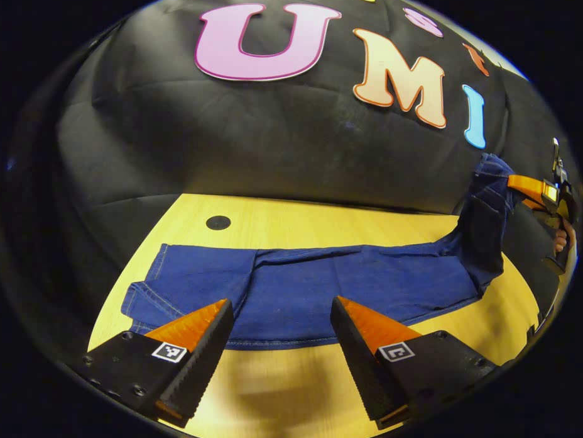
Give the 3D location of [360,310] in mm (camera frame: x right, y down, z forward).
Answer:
(48, 72, 121)

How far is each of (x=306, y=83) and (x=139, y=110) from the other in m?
0.385

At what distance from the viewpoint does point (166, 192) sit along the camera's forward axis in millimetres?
449

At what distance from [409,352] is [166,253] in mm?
358

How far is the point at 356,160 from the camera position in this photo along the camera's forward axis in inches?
18.08

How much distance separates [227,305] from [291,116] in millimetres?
409

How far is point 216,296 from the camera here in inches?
8.84

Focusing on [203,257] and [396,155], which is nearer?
[203,257]

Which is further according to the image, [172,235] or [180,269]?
[172,235]

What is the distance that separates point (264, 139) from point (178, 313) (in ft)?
1.319

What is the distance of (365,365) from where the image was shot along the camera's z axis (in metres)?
0.069

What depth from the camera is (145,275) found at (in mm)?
254

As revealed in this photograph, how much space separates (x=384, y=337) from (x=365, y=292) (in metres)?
0.224

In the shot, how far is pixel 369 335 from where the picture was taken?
0.088 metres

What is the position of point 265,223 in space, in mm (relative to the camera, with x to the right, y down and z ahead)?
(-56, 11, 425)

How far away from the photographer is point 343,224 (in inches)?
18.37

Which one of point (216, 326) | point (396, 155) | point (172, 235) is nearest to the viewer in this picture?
point (216, 326)

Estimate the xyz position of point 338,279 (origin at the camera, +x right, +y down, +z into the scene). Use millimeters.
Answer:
(78, 111, 308)

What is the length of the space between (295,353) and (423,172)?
0.593m

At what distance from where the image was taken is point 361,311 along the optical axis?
0.119 metres

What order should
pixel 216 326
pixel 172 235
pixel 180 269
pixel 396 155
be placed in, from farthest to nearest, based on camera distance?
1. pixel 396 155
2. pixel 172 235
3. pixel 180 269
4. pixel 216 326

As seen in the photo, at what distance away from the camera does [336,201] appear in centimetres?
53.9
